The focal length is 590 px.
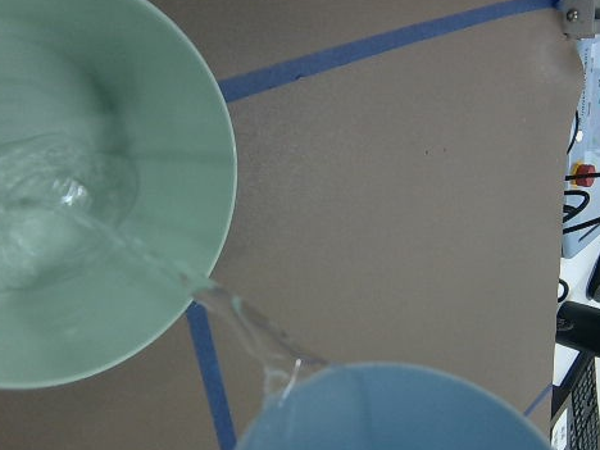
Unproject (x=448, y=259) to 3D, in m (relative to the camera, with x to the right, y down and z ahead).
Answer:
(0.107, 0.025, 0.423)

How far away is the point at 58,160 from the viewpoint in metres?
0.21

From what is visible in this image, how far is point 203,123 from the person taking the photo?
20.9 cm

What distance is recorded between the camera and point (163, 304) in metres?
0.21

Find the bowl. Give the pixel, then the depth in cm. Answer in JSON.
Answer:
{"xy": [196, 260], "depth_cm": 21.6}

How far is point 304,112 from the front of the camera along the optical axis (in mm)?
297

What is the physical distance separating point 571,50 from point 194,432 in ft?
1.39

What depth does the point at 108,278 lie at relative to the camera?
8.65 inches

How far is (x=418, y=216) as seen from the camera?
1.266ft

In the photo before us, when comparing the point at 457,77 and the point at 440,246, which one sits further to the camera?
the point at 440,246

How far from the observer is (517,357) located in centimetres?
54.8

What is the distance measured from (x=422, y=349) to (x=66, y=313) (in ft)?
0.92

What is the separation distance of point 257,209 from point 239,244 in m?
0.02

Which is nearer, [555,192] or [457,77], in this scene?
[457,77]

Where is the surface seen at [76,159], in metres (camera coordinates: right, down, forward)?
(-0.080, -0.023, 0.218)

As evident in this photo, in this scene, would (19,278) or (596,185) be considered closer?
(19,278)

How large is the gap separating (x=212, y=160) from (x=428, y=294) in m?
0.25

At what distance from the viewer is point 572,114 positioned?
1.705 feet
